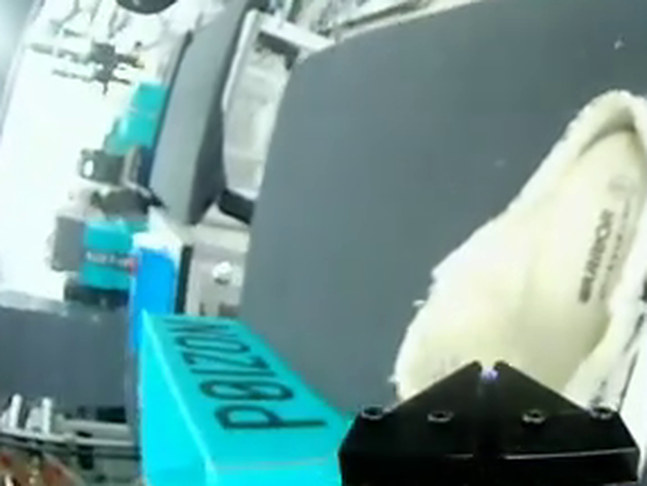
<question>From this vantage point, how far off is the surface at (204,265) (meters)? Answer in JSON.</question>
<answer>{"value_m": 1.41}</answer>
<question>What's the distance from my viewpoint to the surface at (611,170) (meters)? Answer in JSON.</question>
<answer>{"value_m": 0.20}</answer>
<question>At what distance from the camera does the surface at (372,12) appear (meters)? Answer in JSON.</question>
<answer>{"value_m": 1.93}</answer>
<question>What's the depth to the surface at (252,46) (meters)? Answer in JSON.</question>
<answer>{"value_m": 1.26}</answer>
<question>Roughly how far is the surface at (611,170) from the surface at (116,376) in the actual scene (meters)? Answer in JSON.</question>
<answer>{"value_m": 1.80}</answer>
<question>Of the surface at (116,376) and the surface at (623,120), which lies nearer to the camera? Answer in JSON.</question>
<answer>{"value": "surface at (623,120)"}</answer>
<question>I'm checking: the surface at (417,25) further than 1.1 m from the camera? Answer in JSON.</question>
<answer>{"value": false}</answer>
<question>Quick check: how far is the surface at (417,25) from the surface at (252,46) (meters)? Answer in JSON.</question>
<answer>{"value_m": 0.93}</answer>
